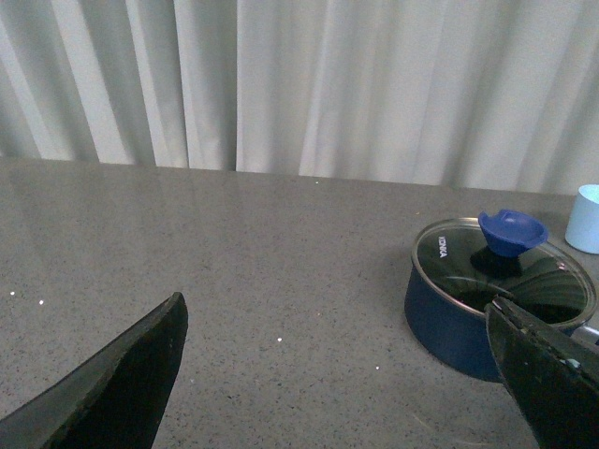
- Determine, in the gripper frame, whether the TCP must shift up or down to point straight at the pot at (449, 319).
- down
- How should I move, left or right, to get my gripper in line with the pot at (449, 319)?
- right
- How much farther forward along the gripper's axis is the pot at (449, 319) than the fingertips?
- approx. 17.5 cm
